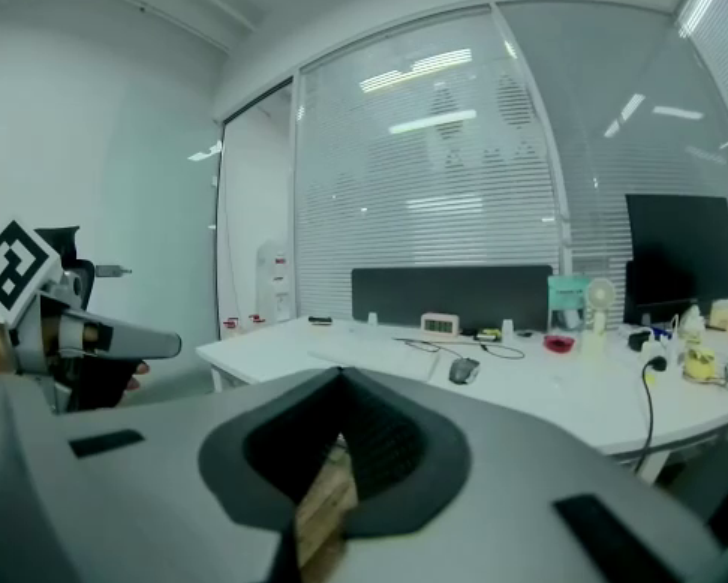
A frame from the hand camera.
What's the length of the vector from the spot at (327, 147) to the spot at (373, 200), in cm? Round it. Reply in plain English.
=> 44cm
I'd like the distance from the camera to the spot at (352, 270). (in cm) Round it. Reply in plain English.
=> It's roughly 101cm from the lens.
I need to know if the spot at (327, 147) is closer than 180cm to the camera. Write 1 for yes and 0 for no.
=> 1
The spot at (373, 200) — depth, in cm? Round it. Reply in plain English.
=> It's roughly 100cm from the lens.
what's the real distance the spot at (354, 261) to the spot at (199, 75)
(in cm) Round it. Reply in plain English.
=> Straight line: 241cm.
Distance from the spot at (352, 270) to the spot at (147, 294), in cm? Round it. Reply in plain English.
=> Looks like 149cm.
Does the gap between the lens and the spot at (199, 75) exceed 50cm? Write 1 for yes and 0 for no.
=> 1
